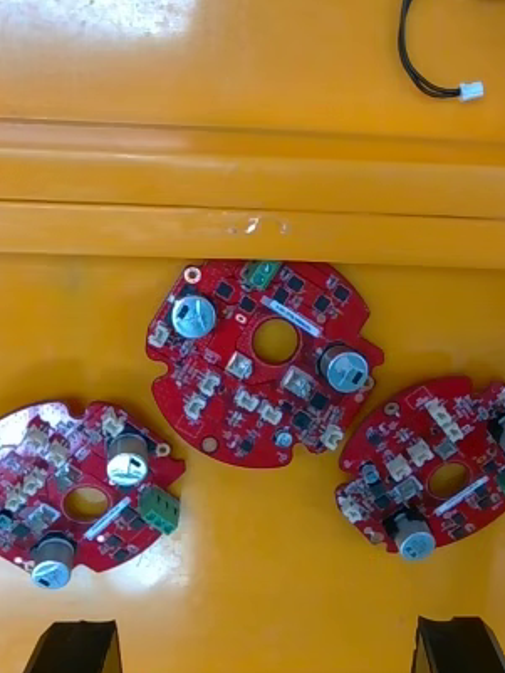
[request] how far away is the spot at (205, 460) from the camera in this shot
Answer in a sentence.
[reply] The camera is 11.4 inches from the spot at (205, 460).
[request] From the camera, how far is the spot at (242, 646)? Answer in a sentence.
[reply] The camera is 12.8 inches from the spot at (242, 646).
[request] How far off is the spot at (252, 224) from whoever took this picture? Tell me briefly.
[reply] 7.6 inches or so.
[request] camera to the spot at (287, 489) distance pls
Tell me briefly.
[reply] About 11.6 inches.
[request] I'd like the distance from the camera to the spot at (358, 5). Tell me briefly.
[reply] Depth: 9.1 inches.
[request] So how far away from us is the spot at (183, 662) in this picture? Answer in a sentence.
[reply] That's 12.9 inches.
[request] What's the camera's distance to the spot at (346, 187)? Answer in a sentence.
[reply] I'd estimate 7.5 inches.
[request] Calculate the distance from the spot at (205, 460) to the spot at (252, 224). Answer in a sentence.
[reply] They're about 5.2 inches apart.
